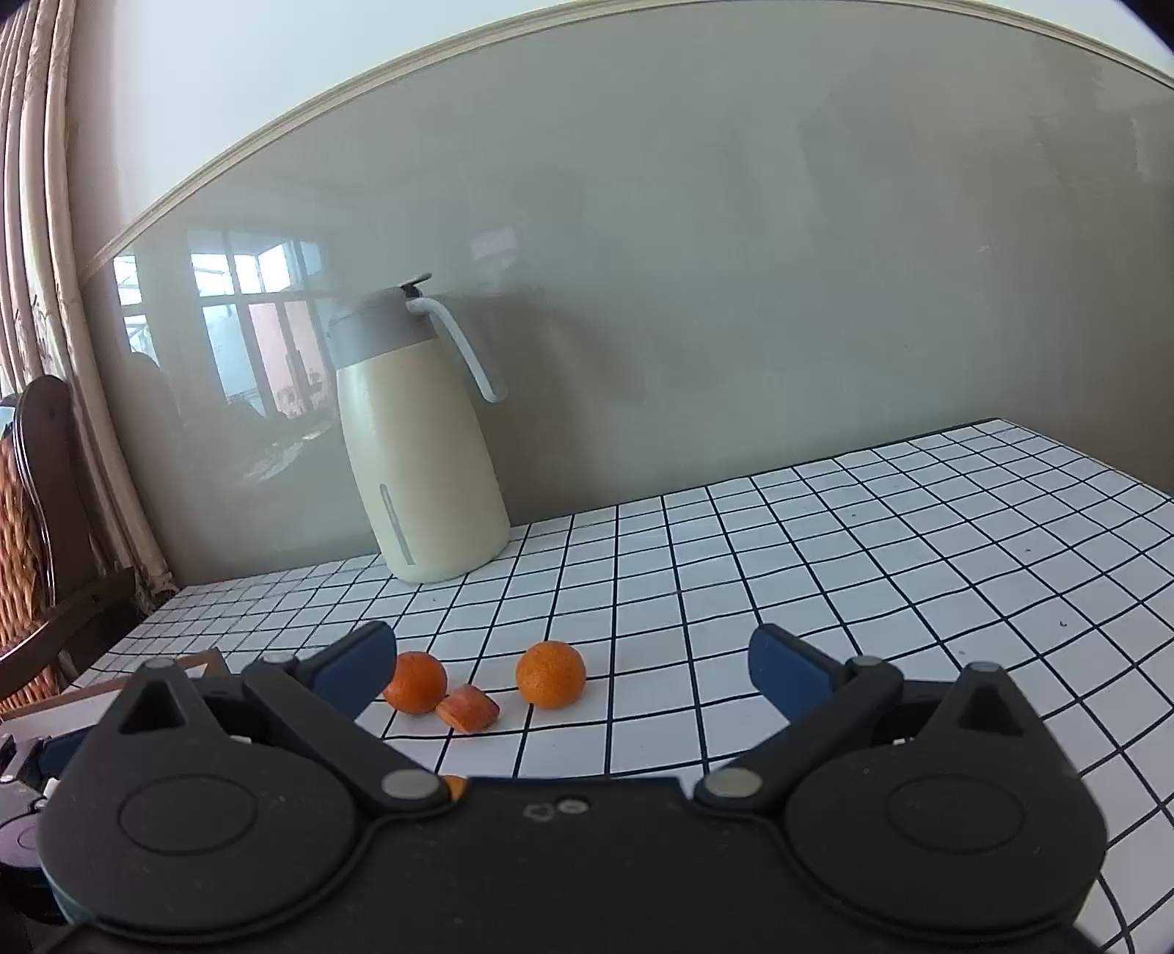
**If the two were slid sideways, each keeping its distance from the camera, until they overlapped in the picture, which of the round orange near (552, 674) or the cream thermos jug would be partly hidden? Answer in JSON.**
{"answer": "the cream thermos jug"}

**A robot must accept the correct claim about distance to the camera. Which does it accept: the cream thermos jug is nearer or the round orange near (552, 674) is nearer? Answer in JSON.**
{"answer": "the round orange is nearer"}

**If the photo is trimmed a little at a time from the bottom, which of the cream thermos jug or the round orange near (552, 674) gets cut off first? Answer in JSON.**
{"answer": "the round orange"}

